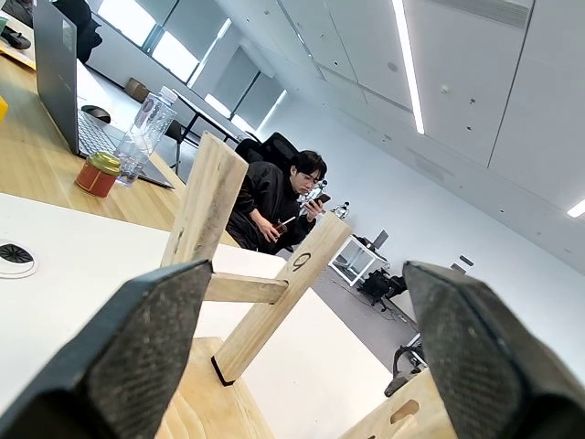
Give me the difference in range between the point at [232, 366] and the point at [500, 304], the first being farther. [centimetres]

Approx. 22.3 cm.

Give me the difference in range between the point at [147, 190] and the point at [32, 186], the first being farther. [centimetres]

Approx. 23.2 cm.

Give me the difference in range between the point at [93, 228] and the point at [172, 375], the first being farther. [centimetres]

Approx. 32.5 cm.

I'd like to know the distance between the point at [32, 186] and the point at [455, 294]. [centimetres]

Approx. 54.4 cm.

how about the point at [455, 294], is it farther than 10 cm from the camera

No.

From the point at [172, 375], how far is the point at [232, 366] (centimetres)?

Approx. 23.5 cm.

